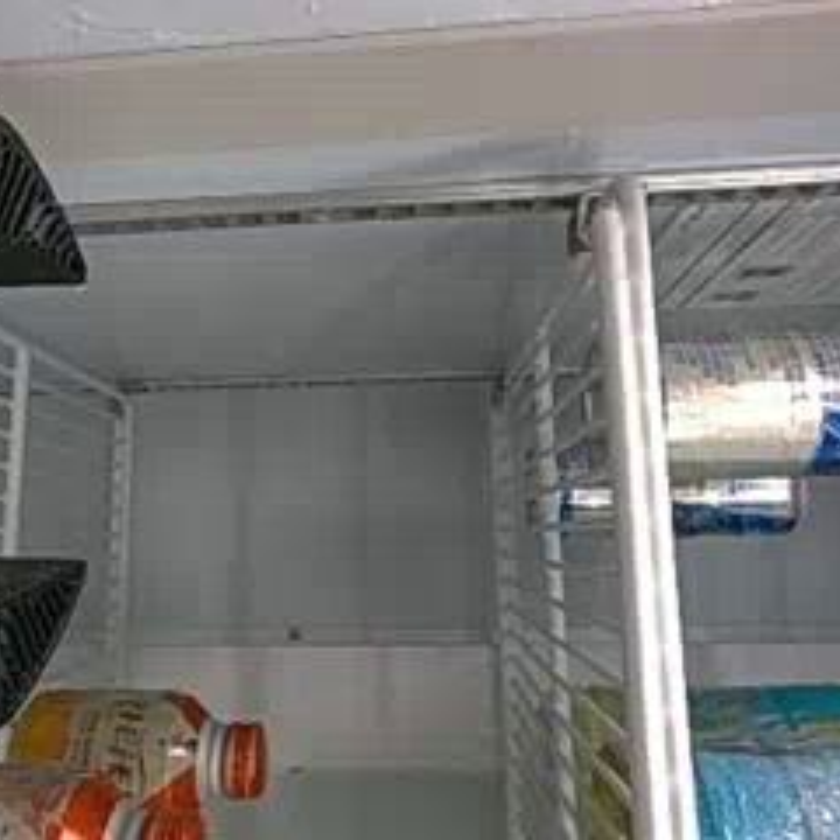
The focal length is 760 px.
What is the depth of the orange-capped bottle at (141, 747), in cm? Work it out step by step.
Physical span ≈ 13.2 cm
Edge pixels: (14, 733), (268, 762)
Span in the image = √((268 − 14)² + (762 − 733)²) = 256 px
Depth = focal length × physical span / span in the image = 760 × 13.2 / 256 = 39.2 cm
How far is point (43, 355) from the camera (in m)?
0.445
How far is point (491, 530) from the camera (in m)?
0.551
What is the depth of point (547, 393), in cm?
37.3
